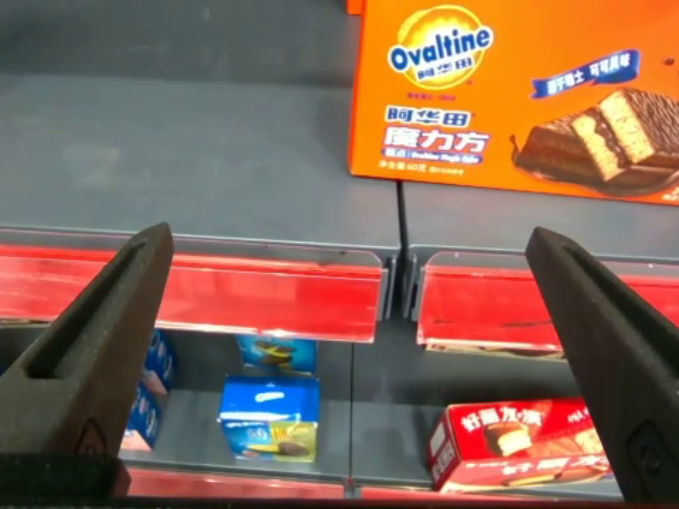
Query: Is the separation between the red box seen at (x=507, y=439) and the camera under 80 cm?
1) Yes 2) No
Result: 1) Yes
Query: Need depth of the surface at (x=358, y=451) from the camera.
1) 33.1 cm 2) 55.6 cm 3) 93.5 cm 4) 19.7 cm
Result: 2) 55.6 cm
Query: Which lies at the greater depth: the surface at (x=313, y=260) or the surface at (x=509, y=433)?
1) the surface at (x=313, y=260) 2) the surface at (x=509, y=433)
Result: 2) the surface at (x=509, y=433)
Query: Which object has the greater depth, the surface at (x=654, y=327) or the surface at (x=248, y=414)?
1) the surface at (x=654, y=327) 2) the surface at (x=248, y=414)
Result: 2) the surface at (x=248, y=414)
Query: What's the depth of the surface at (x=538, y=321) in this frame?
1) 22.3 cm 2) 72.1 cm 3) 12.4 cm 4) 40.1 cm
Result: 1) 22.3 cm
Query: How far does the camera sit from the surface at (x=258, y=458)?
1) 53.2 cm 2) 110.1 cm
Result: 1) 53.2 cm
